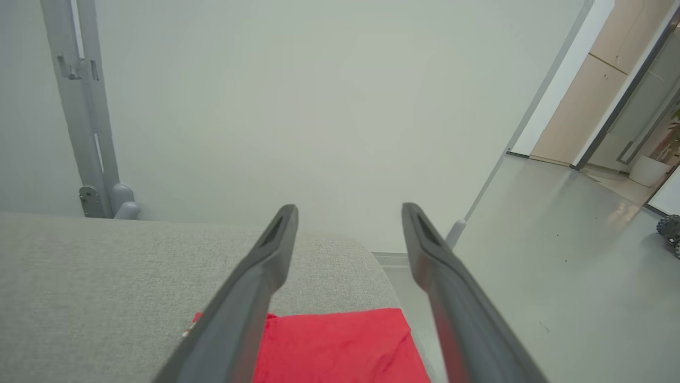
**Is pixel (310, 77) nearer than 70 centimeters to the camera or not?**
yes

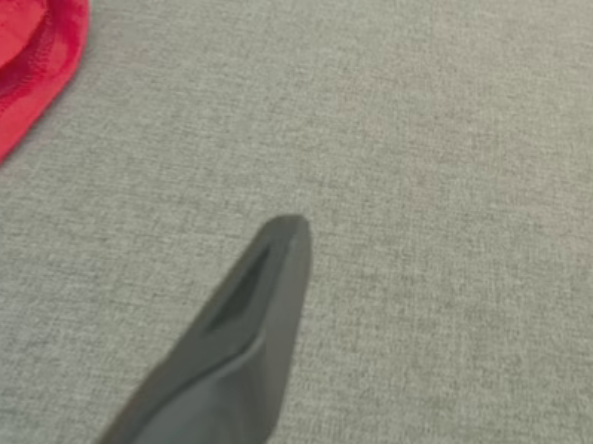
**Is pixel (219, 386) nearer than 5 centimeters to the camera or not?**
no

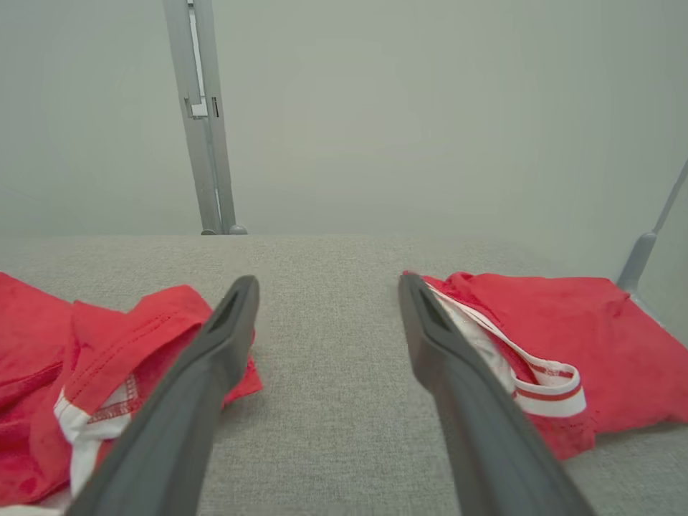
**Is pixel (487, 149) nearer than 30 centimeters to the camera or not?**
no

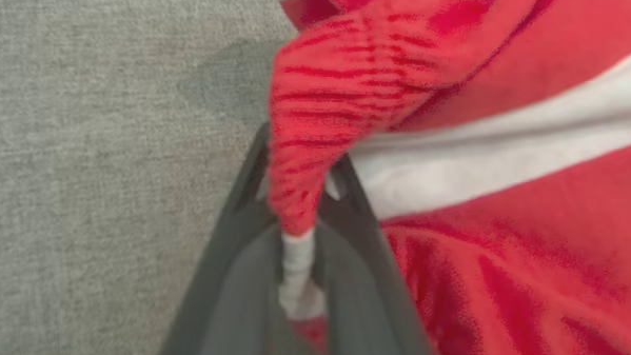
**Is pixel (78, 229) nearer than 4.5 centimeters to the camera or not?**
no

